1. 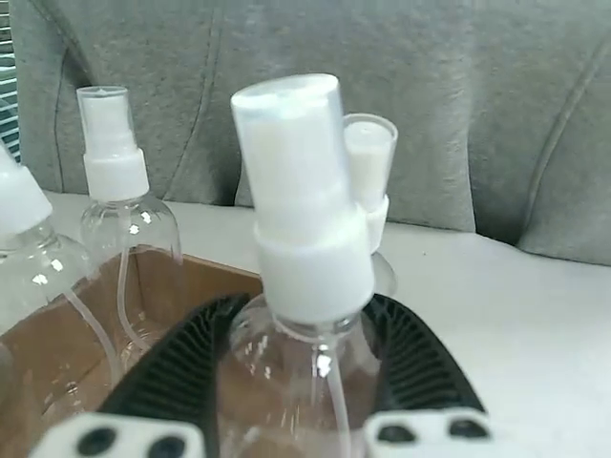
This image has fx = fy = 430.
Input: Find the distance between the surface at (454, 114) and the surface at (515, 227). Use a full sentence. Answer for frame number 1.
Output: The real-world distance between the surface at (454, 114) and the surface at (515, 227) is approximately 11.5 centimetres.
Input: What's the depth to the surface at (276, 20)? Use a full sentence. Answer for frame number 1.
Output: The camera is separated from the surface at (276, 20) by 25.7 centimetres.
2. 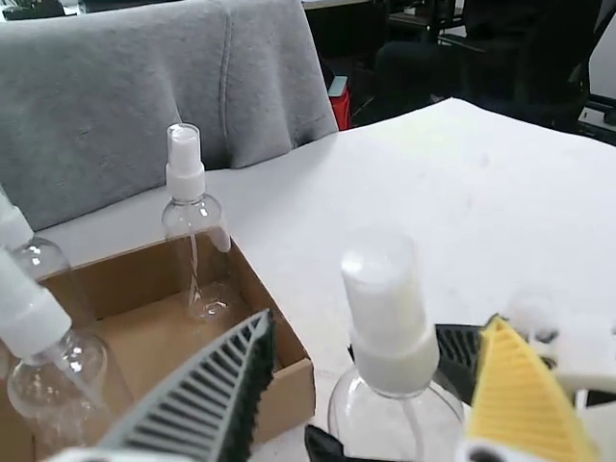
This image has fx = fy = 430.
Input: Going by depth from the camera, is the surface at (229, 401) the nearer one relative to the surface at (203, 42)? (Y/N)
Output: Y
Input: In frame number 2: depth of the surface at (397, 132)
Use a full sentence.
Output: The z-distance from the camera to the surface at (397, 132) is 53.6 centimetres.
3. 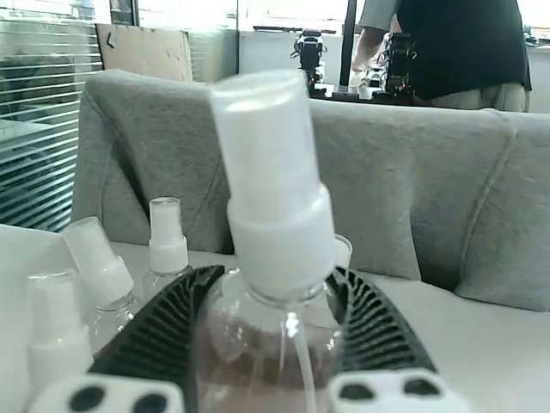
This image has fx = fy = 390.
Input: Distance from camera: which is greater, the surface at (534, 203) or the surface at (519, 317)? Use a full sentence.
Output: Between the surface at (519, 317) and the surface at (534, 203), the one that lies farther from the camera is the surface at (519, 317).
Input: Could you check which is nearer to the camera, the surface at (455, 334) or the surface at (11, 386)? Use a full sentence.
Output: In the depth comparison of the surface at (455, 334) and the surface at (11, 386), the closer one is the surface at (11, 386).
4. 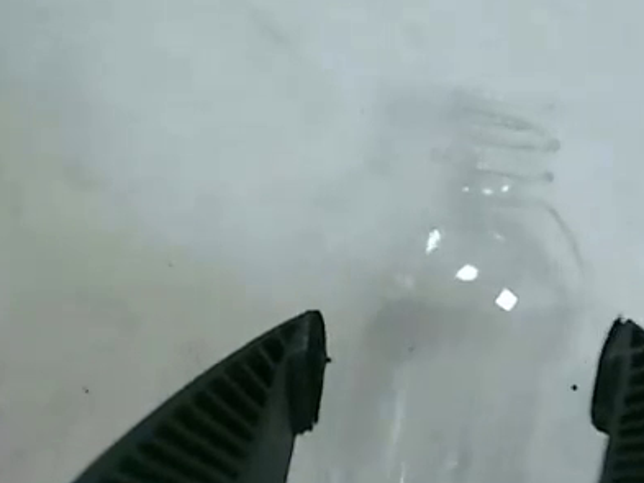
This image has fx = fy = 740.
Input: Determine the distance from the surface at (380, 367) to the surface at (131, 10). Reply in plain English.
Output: Straight-line distance, the surface at (380, 367) to the surface at (131, 10): 9.1 centimetres.
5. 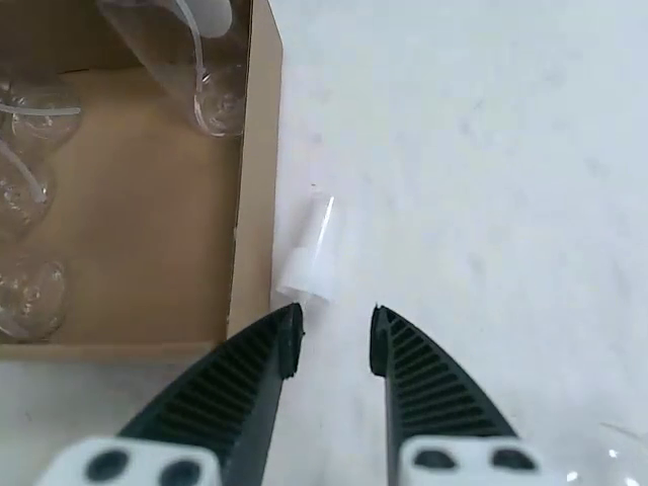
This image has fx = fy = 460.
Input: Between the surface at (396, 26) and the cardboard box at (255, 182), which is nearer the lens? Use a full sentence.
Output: From the camera's viewpoint, the closer of the cardboard box at (255, 182) and the surface at (396, 26) is the cardboard box at (255, 182).
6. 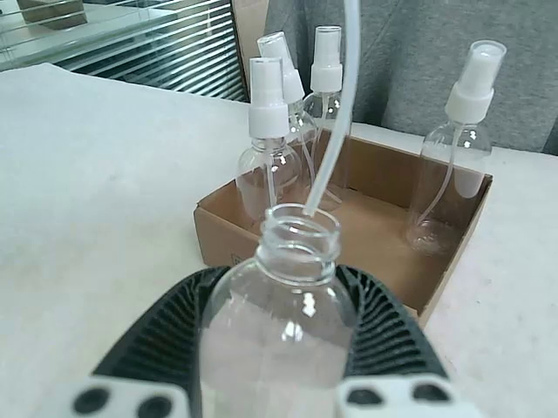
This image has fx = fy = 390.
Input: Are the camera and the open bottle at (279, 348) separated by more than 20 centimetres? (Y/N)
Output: N
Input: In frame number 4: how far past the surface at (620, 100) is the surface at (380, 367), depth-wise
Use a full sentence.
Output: The front-to-back separation from the surface at (620, 100) back to the surface at (380, 367) is 2.6 centimetres.
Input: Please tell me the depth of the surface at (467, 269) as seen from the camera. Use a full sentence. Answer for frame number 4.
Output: The photo places the surface at (467, 269) at a depth of 15.4 centimetres.
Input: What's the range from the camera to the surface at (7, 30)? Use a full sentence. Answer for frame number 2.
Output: Seen from the camera, the surface at (7, 30) lies at a depth of 34.9 centimetres.
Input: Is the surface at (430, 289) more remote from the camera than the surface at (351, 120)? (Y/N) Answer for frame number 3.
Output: Y
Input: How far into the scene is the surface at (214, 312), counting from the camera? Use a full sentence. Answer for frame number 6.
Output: The surface at (214, 312) appears at a camera distance of 10.6 centimetres.
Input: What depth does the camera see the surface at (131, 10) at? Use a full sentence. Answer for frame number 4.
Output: The surface at (131, 10) appears at a camera distance of 14.9 centimetres.
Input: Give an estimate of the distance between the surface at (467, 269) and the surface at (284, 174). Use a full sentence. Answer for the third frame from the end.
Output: The straight-line distance between the surface at (467, 269) and the surface at (284, 174) is 4.3 centimetres.
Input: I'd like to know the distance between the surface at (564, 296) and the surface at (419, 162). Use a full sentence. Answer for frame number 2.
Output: Measured in 3D, the distance from the surface at (564, 296) to the surface at (419, 162) is 21.3 centimetres.
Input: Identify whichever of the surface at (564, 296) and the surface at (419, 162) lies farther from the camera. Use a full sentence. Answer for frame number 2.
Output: Comparing how far the surface at (564, 296) and the surface at (419, 162) are from the camera, the farther is the surface at (419, 162).
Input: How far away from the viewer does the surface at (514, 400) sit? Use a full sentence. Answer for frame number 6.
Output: The surface at (514, 400) has a depth from the camera of 20.9 centimetres.
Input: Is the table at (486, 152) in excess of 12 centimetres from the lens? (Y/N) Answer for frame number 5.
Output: Y
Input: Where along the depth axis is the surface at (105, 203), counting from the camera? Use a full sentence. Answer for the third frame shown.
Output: The camera is separated from the surface at (105, 203) by 42.6 centimetres.
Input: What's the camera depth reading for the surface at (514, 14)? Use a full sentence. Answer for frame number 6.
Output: The z-distance from the camera to the surface at (514, 14) is 36.9 centimetres.
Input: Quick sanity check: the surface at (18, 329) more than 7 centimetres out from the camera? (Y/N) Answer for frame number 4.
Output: Y
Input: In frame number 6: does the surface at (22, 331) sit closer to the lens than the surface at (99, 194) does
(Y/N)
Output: Y
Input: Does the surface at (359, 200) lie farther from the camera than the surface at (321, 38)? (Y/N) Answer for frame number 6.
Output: Y
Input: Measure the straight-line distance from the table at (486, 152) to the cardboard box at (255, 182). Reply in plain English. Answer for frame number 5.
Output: Straight-line distance, the table at (486, 152) to the cardboard box at (255, 182): 10.1 centimetres.
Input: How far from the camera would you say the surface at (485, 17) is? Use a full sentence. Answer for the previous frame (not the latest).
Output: From the look of it, the surface at (485, 17) is 21.7 centimetres from the camera.
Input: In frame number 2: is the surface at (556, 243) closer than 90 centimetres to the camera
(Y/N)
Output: Y
